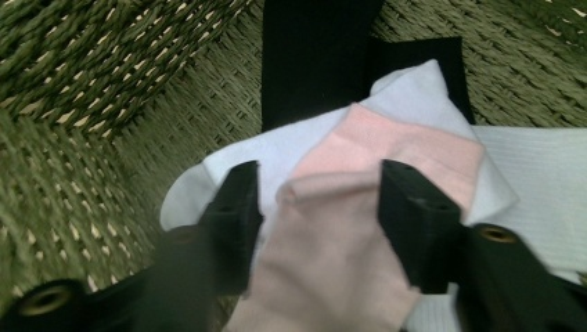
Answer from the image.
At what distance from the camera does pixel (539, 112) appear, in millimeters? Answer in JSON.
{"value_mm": 161}

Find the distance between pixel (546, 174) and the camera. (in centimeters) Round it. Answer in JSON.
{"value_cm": 15}

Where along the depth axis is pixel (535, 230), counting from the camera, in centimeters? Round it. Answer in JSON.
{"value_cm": 14}

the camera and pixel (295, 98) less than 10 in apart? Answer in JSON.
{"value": true}

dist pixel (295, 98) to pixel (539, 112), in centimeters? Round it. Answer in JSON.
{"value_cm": 13}

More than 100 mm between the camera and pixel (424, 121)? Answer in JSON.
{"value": true}

